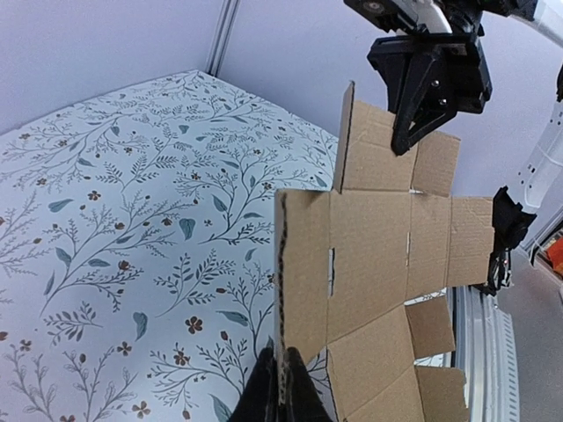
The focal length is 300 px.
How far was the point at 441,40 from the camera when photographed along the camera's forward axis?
0.182 meters

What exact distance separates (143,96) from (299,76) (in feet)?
1.233

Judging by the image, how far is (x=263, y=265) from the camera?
33.2 cm

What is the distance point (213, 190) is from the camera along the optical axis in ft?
1.302

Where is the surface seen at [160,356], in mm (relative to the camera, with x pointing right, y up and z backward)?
(-101, -127, -220)

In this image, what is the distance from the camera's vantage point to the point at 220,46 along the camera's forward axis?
2.376ft

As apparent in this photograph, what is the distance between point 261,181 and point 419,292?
279mm

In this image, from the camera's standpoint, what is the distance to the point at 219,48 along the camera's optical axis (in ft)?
2.393

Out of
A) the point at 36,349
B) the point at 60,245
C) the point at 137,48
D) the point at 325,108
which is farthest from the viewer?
the point at 325,108

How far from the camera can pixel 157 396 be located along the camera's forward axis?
0.193 metres

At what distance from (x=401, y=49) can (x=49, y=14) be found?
0.485 metres

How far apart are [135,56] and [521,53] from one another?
830 mm

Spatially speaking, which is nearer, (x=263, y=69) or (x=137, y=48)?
(x=137, y=48)

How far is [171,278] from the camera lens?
0.922 ft

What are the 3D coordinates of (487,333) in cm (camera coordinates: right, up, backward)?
(32.2, -19.6, -35.7)

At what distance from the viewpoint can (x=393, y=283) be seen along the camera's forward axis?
8.79 inches

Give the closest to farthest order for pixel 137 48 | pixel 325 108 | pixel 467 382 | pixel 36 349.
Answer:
pixel 36 349 → pixel 467 382 → pixel 137 48 → pixel 325 108

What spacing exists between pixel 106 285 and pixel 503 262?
0.619 metres

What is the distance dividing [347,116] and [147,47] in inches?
21.89

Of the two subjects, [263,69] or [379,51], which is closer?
[379,51]

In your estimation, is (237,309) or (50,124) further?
(50,124)

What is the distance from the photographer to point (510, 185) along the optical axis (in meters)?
0.415

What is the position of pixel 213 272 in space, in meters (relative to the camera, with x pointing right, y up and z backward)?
(-0.068, -0.069, -0.303)
